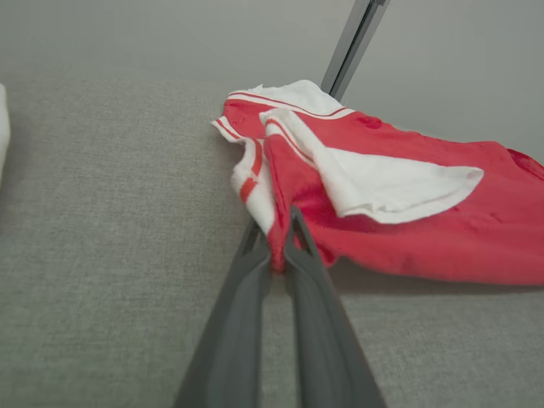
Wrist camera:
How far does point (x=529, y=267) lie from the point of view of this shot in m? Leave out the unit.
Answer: 0.189
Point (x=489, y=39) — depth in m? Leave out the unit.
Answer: 0.563
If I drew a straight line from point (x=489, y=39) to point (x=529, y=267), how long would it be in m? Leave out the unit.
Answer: 0.624
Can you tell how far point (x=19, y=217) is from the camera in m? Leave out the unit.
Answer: 0.138
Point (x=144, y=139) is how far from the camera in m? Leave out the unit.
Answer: 0.202
